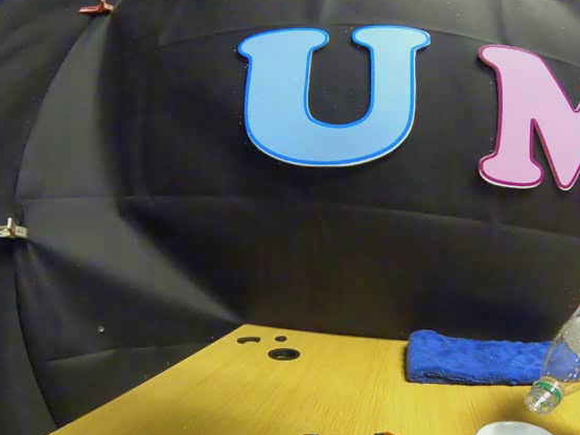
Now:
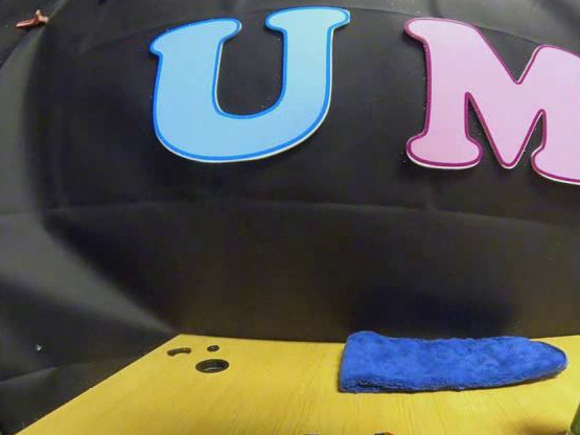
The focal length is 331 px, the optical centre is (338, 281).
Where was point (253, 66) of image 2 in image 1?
[341, 78]
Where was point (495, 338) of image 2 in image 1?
[542, 342]
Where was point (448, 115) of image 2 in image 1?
[516, 139]
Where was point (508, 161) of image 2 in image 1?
[565, 183]
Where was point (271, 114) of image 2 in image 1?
[359, 125]
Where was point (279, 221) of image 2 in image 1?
[360, 224]
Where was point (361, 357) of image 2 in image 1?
[425, 351]
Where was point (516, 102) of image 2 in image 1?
[574, 130]
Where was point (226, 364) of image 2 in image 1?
[296, 353]
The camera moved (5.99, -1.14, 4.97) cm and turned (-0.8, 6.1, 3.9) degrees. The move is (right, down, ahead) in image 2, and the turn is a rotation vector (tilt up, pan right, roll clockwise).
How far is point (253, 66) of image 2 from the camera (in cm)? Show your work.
Same point in image 1: (341, 78)
Lens distortion: too large to triangulate
Estimated depth ≈ 38.6 cm
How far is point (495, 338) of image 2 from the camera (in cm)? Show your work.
Same point in image 1: (542, 342)
Lens distortion: too large to triangulate
Estimated depth ≈ 53.3 cm
